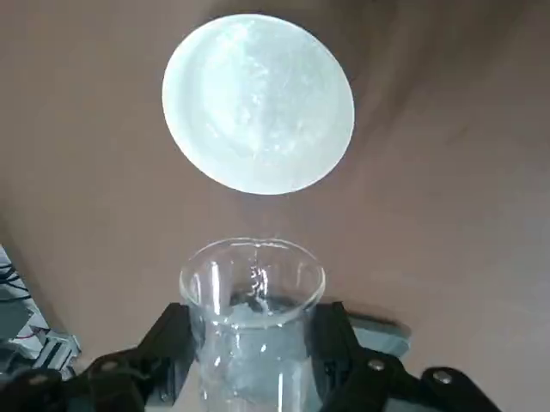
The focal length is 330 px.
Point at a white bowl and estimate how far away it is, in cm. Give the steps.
Position in the image: (259, 99)
Opposite edges: (162, 104), (352, 104)
Apparent size = 352 - 162 = 190 px
Actual size: about 11.8 cm
Depth = focal length * actual size / apparent size = 330 * 11.8 / 190 = 20.5 cm
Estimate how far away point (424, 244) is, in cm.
32.0
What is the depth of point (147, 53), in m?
0.230
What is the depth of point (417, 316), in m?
0.406
